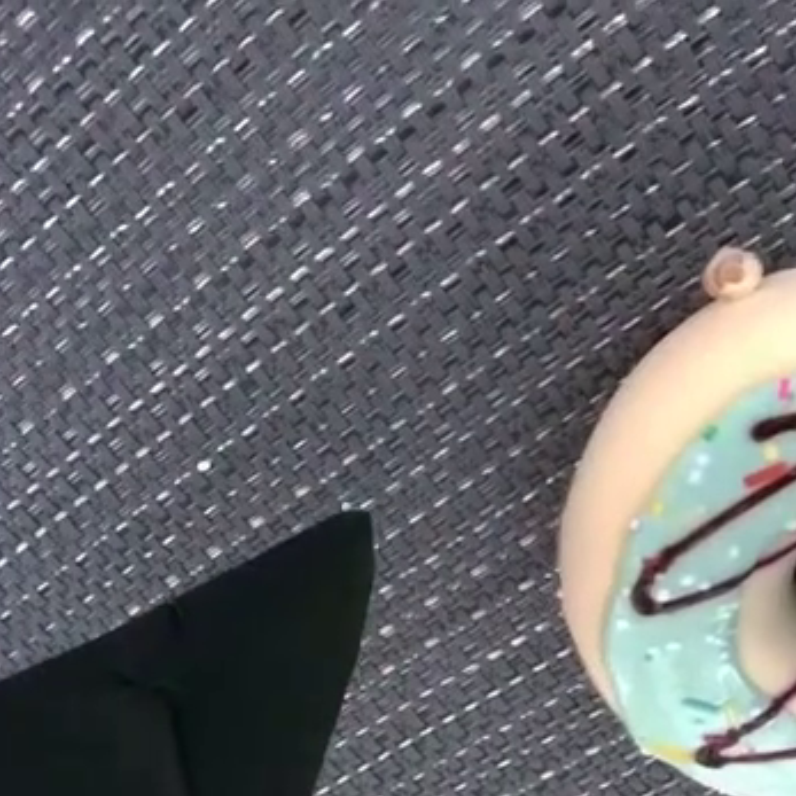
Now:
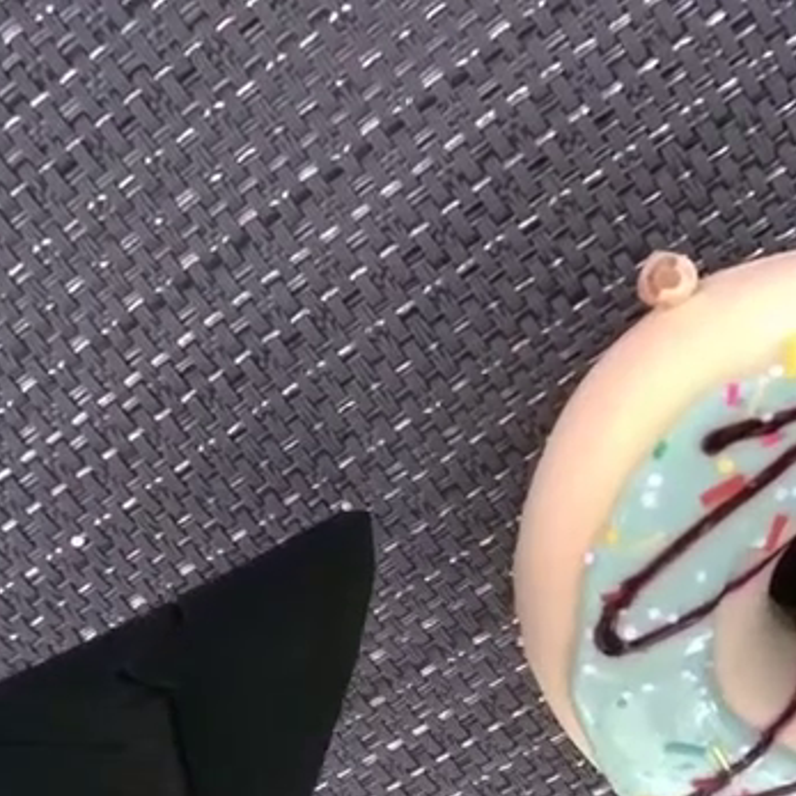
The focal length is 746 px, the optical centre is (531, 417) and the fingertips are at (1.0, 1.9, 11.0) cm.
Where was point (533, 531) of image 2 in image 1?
[583, 493]
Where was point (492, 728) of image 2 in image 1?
[537, 667]
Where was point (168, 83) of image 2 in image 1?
[226, 76]
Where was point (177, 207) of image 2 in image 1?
[239, 190]
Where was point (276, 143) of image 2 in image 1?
[325, 128]
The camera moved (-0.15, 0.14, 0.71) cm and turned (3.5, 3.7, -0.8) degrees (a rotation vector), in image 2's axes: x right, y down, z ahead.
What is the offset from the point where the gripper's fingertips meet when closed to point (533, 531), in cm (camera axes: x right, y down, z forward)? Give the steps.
Match in image 1: (583, 493)
Lens distortion: small
With the camera's turn undone = (583, 493) rotated by (-3.5, -3.7, 0.8) degrees = (534, 540)
Parallax in y = 540 − 531 = 9 px, too small to triangulate
Estimated depth ≈ 9.5 cm
Right of the camera = (x − centre x) × depth / focal length = (533 − 531) × 9.5 / 746 = 0.0 cm
Down from the camera = (y − centre y) × depth / focal length = (531 − 417) × 9.5 / 746 = 1.5 cm
From the fingertips = (right, down, depth) − fingertips = (0.0, 1.5, 9.5) − (1.0, 1.9, 11.0) = (-1.0, -0.4, -1.5) cm
If I closed now, would that point be between the fingertips? yes
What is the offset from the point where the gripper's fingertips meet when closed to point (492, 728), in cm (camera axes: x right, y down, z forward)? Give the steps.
Match in image 1: (537, 667)
Lens distortion: small
With the camera's turn undone = (537, 667) rotated by (-3.5, -3.7, 0.8) degrees = (484, 719)
Parallax in y = 719 − 728 = -9 px, too small to triangulate
Estimated depth ≈ 12.3 cm
Right of the camera = (x − centre x) × depth / focal length = (492 − 531) × 12.3 / 746 = -0.6 cm
Down from the camera = (y − centre y) × depth / focal length = (728 − 417) × 12.3 / 746 = 5.1 cm
From the fingertips = (right, down, depth) − fingertips = (-0.6, 5.1, 12.3) − (1.0, 1.9, 11.0) = (-1.6, 3.2, 1.3) cm
If I closed now, would that point be between the fingertips? no
